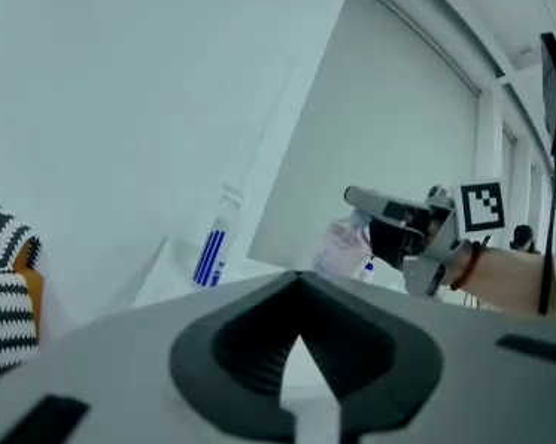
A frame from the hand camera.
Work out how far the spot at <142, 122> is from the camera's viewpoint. 56.3 cm
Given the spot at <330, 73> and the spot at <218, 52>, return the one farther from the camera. the spot at <330, 73>
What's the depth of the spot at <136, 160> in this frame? 57.8 cm
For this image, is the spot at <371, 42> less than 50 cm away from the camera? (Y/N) N
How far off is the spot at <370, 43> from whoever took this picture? 92.4 cm
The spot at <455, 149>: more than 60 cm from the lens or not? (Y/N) Y
